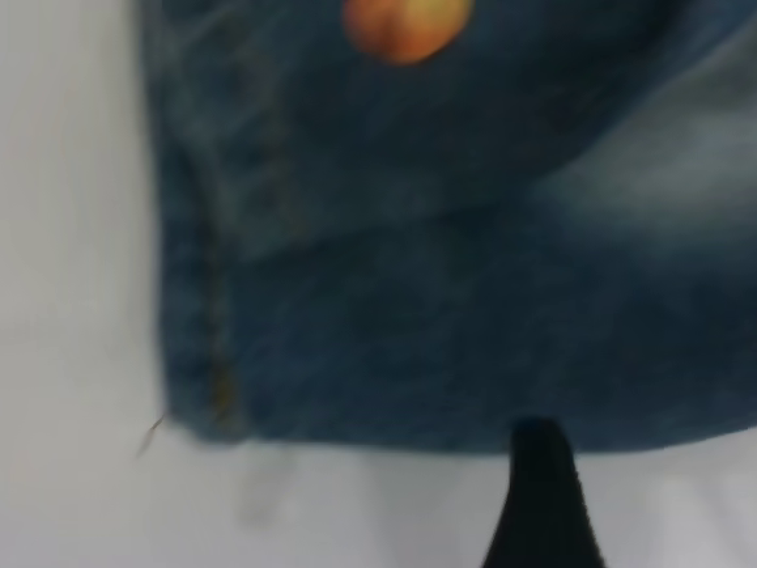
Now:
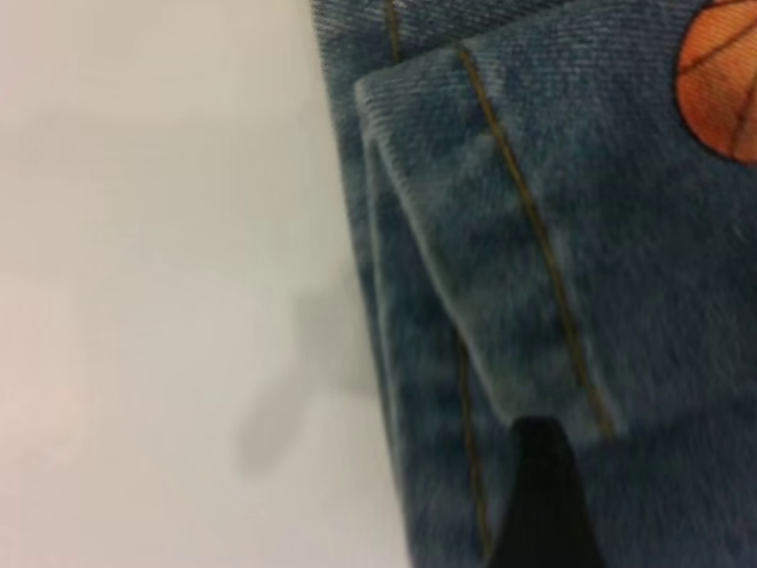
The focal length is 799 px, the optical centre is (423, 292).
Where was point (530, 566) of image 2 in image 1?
on the gripper
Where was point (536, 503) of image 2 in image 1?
on the gripper
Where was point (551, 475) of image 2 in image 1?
on the gripper
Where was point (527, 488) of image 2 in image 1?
on the gripper
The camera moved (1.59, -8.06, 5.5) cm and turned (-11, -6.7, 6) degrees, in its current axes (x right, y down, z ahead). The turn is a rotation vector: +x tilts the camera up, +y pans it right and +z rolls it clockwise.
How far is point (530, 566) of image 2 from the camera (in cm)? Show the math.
In image 1: it moves with the camera, so can't triangulate
Depth by eye ≈ 8.6 cm
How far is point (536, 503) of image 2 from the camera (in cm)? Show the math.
In image 1: it moves with the camera, so can't triangulate
Depth by eye ≈ 9.9 cm
